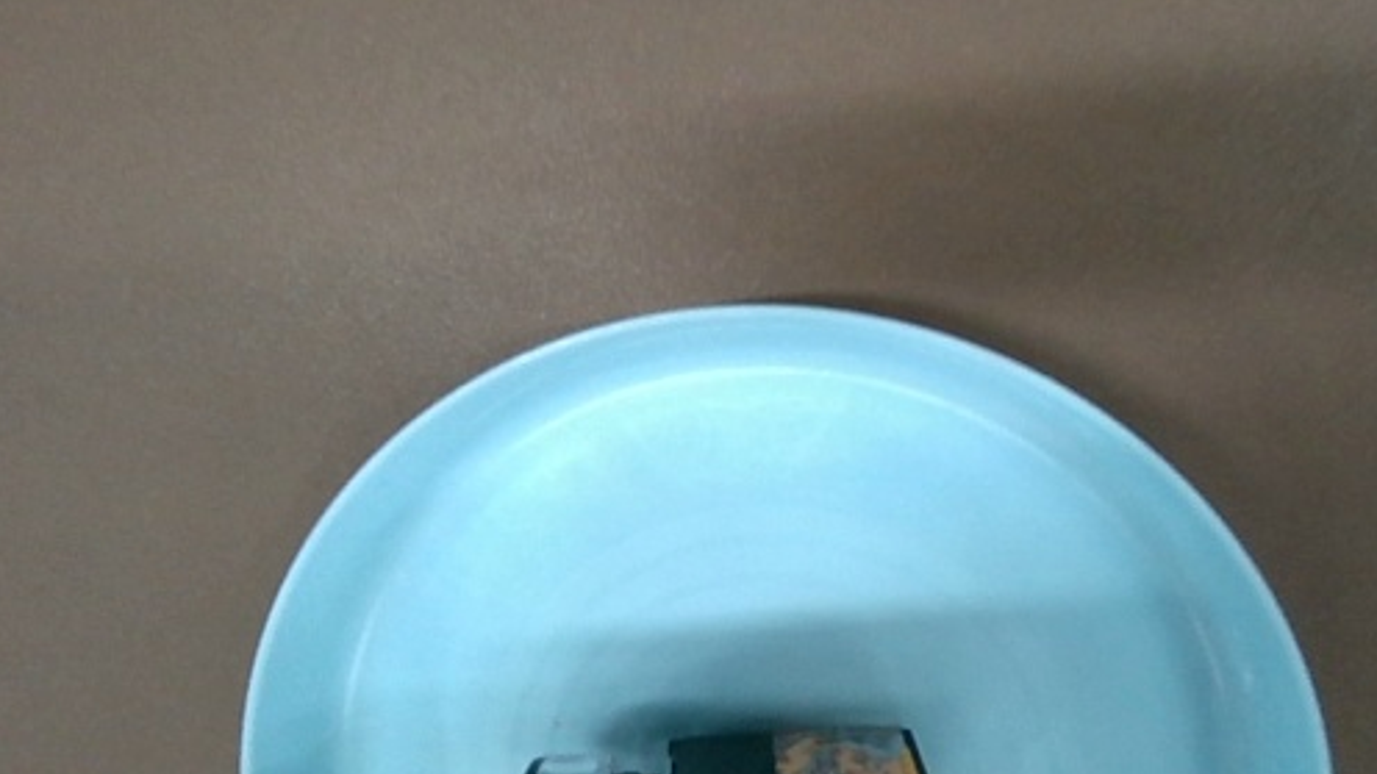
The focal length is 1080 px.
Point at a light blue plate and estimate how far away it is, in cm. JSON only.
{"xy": [739, 517], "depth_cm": 18.1}
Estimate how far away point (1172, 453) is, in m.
0.180
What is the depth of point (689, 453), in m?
0.178
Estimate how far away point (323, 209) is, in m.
0.182
